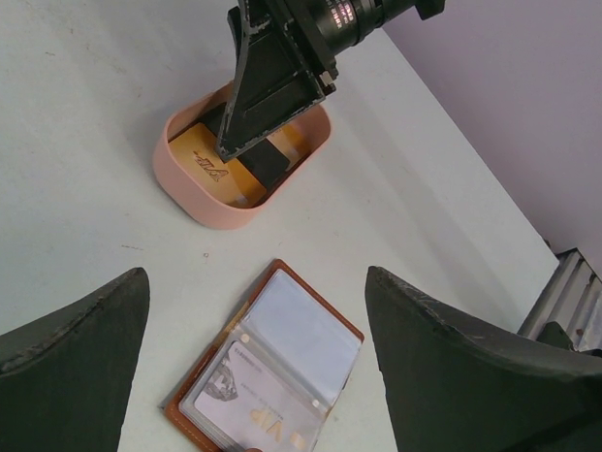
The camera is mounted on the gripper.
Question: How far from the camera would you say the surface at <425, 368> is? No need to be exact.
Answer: 10 cm

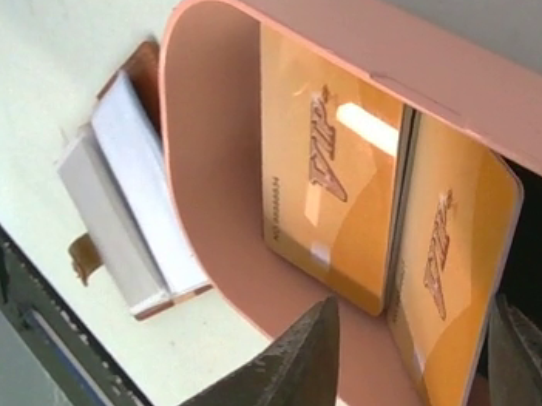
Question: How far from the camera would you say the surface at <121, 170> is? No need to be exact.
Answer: 34 cm

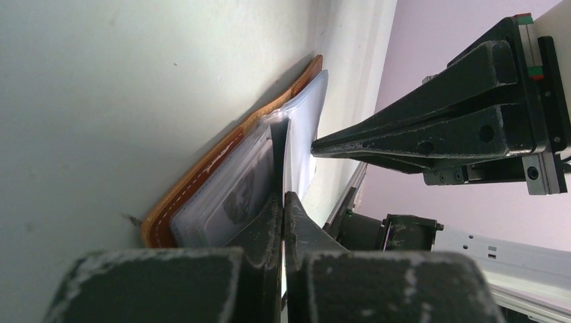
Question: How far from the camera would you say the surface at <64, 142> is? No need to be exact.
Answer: 6 cm

